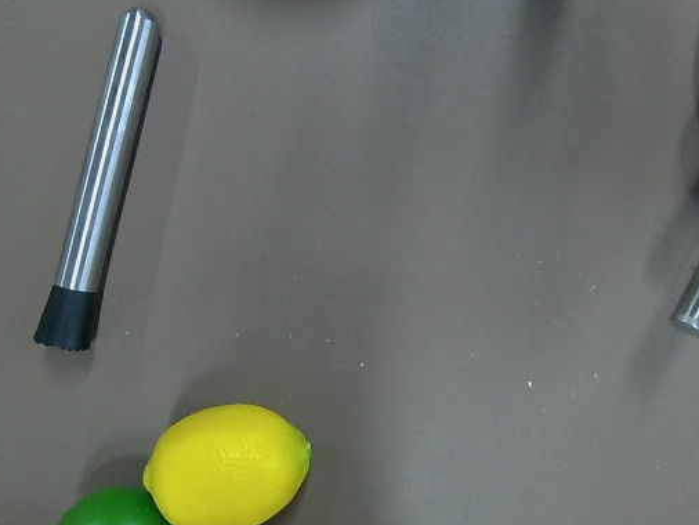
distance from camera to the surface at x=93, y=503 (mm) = 350
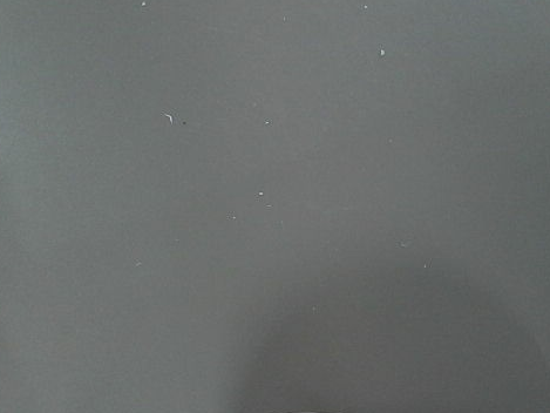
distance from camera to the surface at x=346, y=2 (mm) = 383
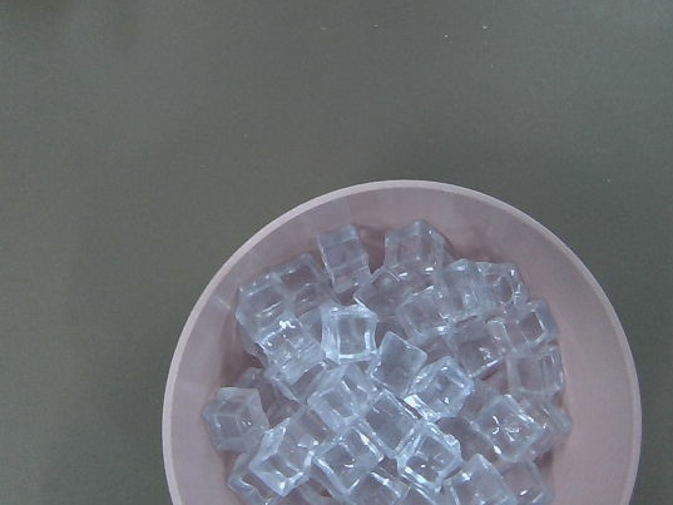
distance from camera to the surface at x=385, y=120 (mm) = 344
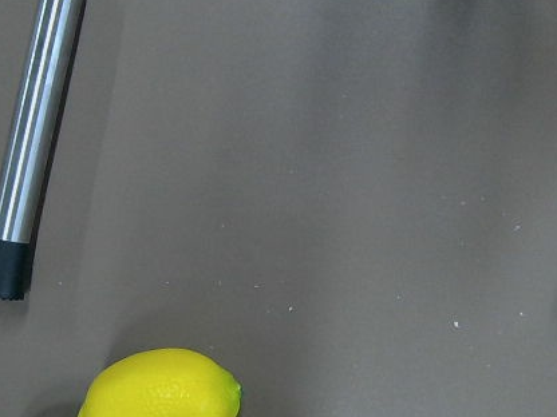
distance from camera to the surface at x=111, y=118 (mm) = 388
